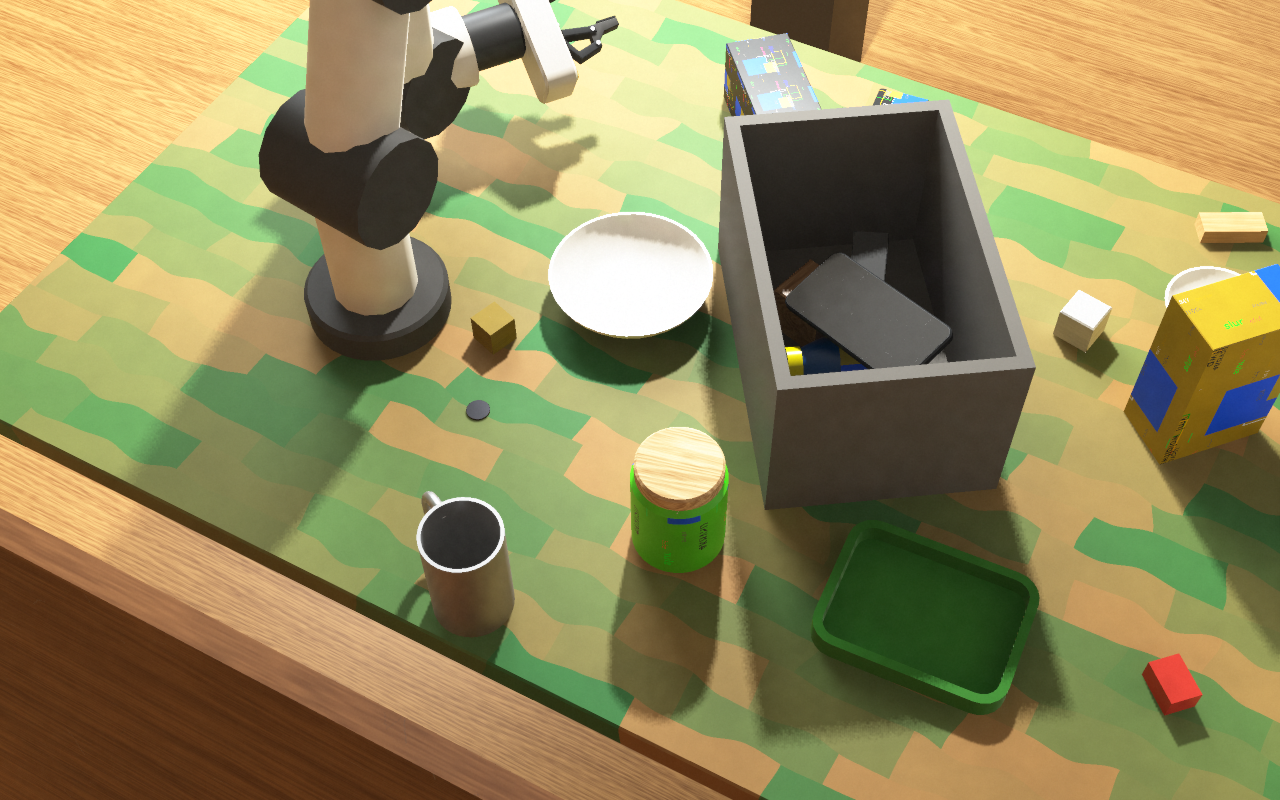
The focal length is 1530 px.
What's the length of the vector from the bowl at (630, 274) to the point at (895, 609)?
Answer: Approximately 0.42 metres.
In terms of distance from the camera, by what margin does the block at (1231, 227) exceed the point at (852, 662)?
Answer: Roughly 0.26 metres.
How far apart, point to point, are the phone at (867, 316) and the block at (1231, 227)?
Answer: Approximately 0.41 metres.
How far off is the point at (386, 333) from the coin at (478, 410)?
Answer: They're about 0.11 metres apart.
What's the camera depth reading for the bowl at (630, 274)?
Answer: The bowl at (630, 274) sits about 1.45 metres away.
